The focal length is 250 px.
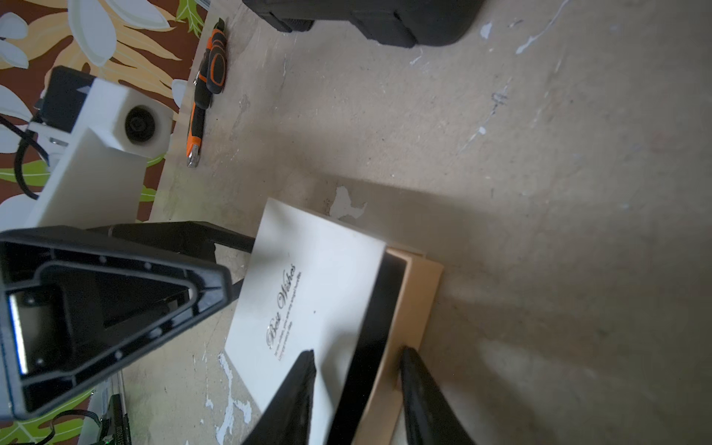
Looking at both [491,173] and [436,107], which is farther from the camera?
[436,107]

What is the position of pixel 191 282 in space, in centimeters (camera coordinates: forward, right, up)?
(10.1, -6.6, -2.3)

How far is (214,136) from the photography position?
35.2 centimetres

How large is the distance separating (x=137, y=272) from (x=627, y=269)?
0.170 m

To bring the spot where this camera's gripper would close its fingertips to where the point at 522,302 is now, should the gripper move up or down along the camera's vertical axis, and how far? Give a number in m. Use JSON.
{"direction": "up", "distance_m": 0.023}

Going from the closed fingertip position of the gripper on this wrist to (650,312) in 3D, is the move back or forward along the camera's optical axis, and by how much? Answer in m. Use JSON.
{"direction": "back", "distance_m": 0.024}

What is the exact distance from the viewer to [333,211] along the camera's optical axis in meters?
0.164

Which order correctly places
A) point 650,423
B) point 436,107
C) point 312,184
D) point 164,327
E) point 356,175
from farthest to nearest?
point 312,184, point 356,175, point 436,107, point 164,327, point 650,423

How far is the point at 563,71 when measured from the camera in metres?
0.096

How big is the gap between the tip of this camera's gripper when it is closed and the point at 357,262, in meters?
0.036

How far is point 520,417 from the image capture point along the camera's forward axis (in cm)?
8.5

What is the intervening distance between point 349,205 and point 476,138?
0.252ft

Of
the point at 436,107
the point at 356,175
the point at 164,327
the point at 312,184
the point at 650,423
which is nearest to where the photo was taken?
the point at 650,423

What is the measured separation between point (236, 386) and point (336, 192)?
16.8 cm

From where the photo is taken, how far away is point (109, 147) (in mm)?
135

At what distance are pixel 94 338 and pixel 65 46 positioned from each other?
632 mm

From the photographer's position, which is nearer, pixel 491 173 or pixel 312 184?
pixel 491 173

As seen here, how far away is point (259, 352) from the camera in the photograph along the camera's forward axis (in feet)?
0.417

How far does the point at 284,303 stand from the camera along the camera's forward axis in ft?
0.399

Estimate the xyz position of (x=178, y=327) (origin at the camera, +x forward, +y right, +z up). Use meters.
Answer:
(0.101, -0.071, -0.040)

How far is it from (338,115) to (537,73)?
0.384ft

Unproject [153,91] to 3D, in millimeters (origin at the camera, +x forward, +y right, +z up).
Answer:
(542, -437, 265)

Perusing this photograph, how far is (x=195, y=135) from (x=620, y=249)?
1.520 feet

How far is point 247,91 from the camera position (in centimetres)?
30.0

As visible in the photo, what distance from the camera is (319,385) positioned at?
0.318 feet

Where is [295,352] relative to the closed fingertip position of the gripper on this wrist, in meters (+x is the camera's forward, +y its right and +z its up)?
(0.015, -0.026, -0.003)
